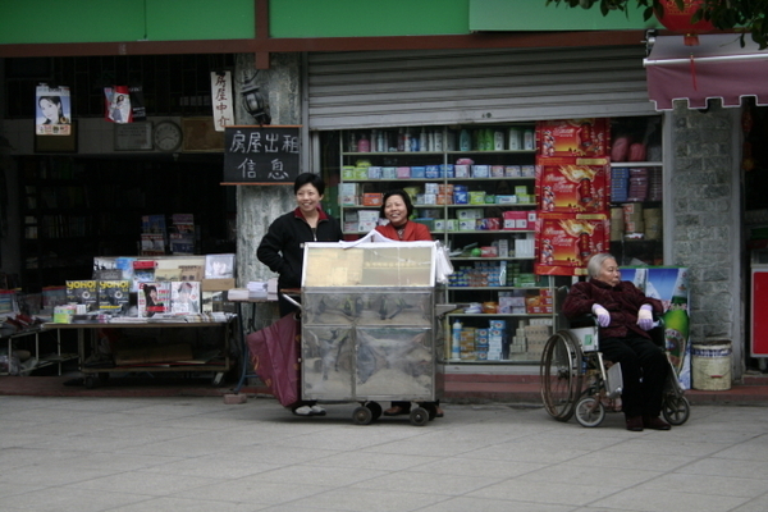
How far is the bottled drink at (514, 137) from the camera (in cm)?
1134.4
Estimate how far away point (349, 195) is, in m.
11.664
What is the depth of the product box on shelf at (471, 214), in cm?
1151.6
